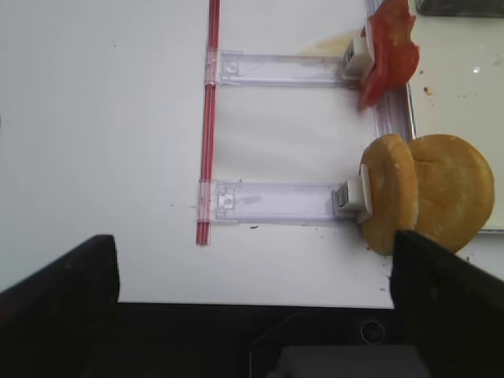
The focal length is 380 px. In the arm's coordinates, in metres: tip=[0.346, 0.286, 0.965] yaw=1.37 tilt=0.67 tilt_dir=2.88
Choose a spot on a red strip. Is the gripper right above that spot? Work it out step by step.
Red strip: pixel (214, 19)
Spot straight below the gripper: (240, 277)
Gap right in the picture ≈ -0.027 m
Gap up in the picture ≈ 0.257 m
Picture right, in the arm's axes = (cos(yaw), sin(yaw)) = (cos(1.37), sin(1.37)) = (0.199, 0.980)
Picture up, in the arm's axes = (-sin(yaw), cos(yaw)) = (-0.980, 0.199)
Move = gap right × picture right + gap up × picture up = -0.027 × (0.199, 0.980) + 0.257 × (-0.980, 0.199) = (-0.257, 0.025) m
Goal = tip + move = (0.346, 0.286) + (-0.257, 0.025) = (0.089, 0.311) m
Length of the move = √((-0.257)² + 0.025²) = 0.258 m
Lined up (within 0.02 m)? 0.258 ≥ 0.02, so no
